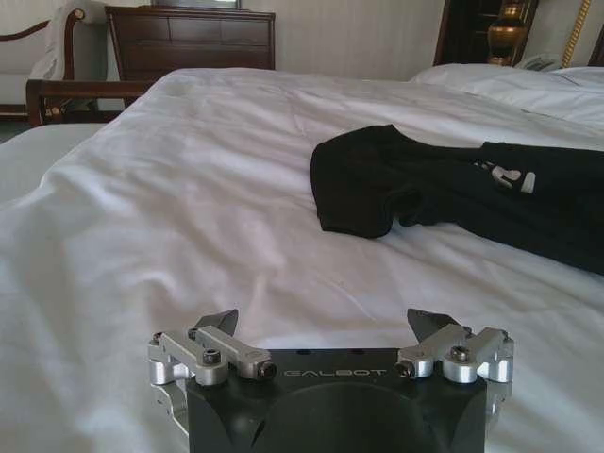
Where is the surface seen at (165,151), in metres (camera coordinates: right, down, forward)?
(-0.208, -0.121, 0.561)

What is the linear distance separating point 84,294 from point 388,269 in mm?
243

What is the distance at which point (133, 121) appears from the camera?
0.756 metres

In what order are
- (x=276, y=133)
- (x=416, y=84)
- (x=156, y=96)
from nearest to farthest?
1. (x=276, y=133)
2. (x=156, y=96)
3. (x=416, y=84)

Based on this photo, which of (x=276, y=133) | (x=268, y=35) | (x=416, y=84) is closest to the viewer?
(x=276, y=133)

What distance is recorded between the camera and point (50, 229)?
1.140ft

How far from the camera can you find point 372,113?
2.864 ft

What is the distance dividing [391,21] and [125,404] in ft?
12.430

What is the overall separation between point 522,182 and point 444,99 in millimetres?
681

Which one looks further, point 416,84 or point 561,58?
point 561,58

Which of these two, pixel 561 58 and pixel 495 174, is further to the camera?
pixel 561 58

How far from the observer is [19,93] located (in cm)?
246.5

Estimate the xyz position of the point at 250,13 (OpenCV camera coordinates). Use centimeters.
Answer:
(-38.5, -158.6, 269.0)

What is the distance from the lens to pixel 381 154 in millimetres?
524

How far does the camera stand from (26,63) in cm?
288.1

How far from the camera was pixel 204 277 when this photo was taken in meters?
0.299

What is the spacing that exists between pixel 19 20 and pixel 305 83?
2944mm

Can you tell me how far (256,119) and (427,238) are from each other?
0.528 m

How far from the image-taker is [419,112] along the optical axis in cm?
84.0

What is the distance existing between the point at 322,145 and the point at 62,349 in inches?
15.77

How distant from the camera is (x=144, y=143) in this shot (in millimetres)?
588

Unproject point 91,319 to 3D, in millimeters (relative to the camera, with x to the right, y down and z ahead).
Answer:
(-149, 62, 259)

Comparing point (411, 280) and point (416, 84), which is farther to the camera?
point (416, 84)
